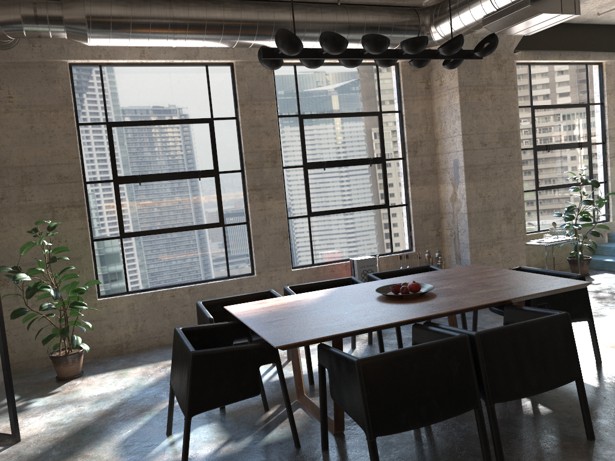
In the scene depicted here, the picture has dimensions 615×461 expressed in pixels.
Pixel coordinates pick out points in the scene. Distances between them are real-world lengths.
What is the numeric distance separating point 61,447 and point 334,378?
6.84 ft

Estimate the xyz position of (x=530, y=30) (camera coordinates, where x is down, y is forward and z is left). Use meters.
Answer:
(-2.11, 5.61, -2.34)

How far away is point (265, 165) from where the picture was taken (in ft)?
21.0

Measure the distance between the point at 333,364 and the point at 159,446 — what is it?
1.45 m

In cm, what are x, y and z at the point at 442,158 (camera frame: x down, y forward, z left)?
(-97, 715, -182)

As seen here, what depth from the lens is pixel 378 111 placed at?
6995 mm

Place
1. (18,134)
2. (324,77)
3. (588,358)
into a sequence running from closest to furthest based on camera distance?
1. (588,358)
2. (18,134)
3. (324,77)

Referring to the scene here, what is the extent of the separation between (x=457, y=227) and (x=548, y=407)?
3670mm

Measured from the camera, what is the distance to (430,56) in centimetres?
400

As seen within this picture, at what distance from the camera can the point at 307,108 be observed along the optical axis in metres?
6.63

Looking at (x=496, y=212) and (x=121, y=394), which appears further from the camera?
(x=496, y=212)

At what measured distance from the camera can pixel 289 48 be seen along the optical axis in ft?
11.0

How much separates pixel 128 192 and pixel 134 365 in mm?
1866

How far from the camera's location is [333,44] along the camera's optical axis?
135 inches

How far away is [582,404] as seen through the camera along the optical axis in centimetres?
313

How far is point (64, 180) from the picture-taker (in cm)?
559

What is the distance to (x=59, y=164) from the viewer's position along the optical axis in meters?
5.56

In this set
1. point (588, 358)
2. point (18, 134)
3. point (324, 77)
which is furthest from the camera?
point (324, 77)

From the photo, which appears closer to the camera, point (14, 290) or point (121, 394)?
point (121, 394)

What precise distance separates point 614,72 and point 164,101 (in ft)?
23.0

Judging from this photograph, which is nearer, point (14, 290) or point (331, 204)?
point (14, 290)

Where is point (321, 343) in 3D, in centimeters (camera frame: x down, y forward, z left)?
(66, 314, -8)

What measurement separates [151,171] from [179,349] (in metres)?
3.06
